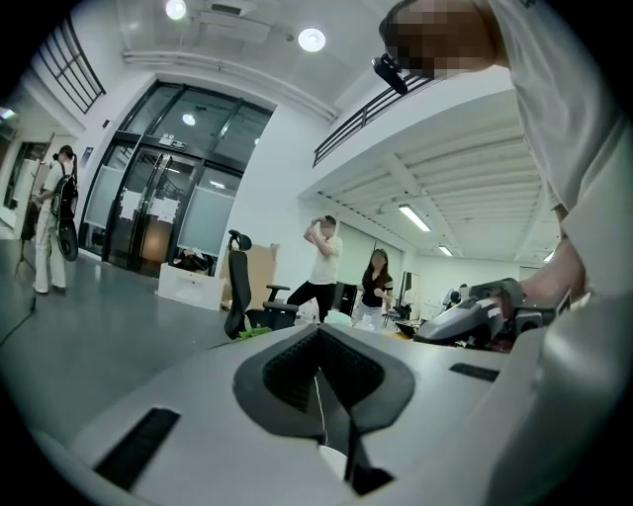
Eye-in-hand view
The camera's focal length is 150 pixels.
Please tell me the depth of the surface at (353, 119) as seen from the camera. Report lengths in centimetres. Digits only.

213.5

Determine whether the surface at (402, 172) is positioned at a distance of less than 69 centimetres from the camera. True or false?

false

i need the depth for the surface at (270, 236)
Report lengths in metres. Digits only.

2.910

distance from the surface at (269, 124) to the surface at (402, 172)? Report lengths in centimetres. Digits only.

304.0

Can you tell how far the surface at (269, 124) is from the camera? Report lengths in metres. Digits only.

2.687

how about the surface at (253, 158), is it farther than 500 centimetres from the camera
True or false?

false

